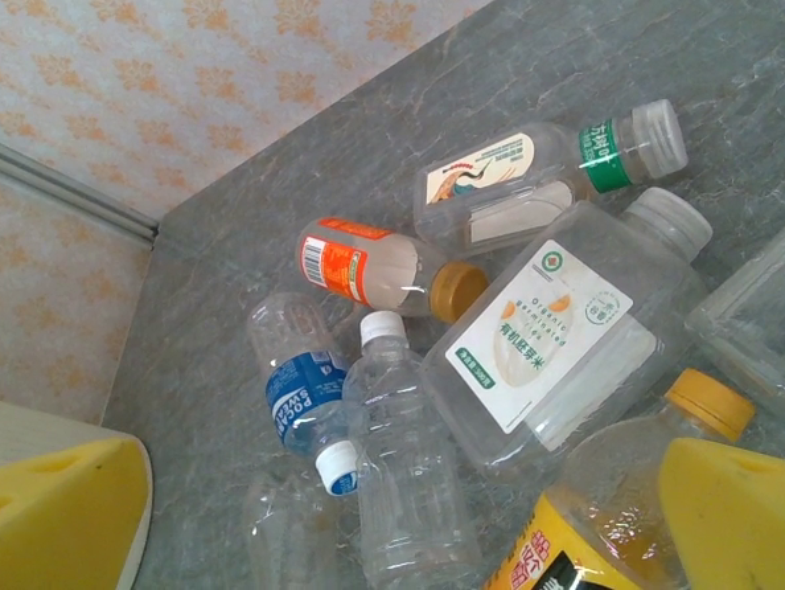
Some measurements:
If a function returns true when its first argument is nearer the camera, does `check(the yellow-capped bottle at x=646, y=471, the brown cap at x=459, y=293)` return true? Yes.
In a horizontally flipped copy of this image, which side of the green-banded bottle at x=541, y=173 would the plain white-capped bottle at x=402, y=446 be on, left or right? Right.
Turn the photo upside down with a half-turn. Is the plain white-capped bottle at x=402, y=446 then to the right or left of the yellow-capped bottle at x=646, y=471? Right.
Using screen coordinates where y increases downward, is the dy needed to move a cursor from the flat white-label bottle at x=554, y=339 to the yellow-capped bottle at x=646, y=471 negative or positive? Positive.
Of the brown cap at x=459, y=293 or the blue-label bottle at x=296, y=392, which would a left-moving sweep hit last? The blue-label bottle.
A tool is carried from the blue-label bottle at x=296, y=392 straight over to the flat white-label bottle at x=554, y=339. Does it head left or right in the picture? Right.
